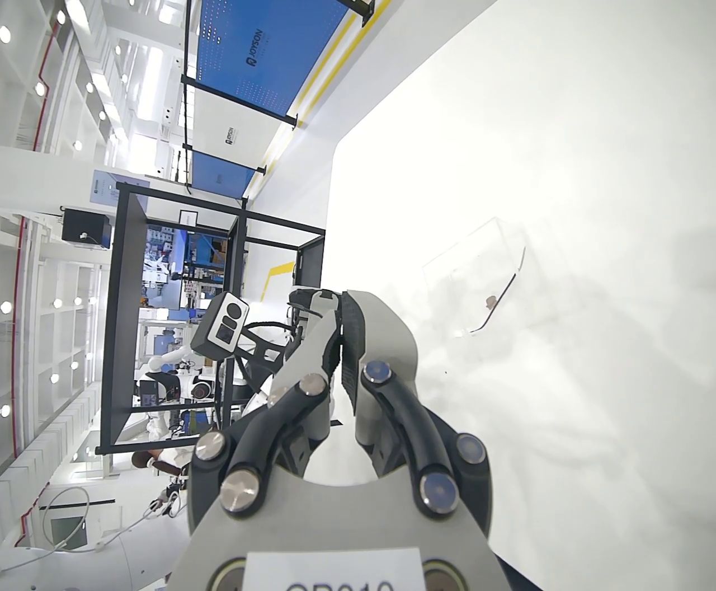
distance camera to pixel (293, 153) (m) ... 3.48
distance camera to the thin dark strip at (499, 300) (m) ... 0.27
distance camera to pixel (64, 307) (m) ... 4.10
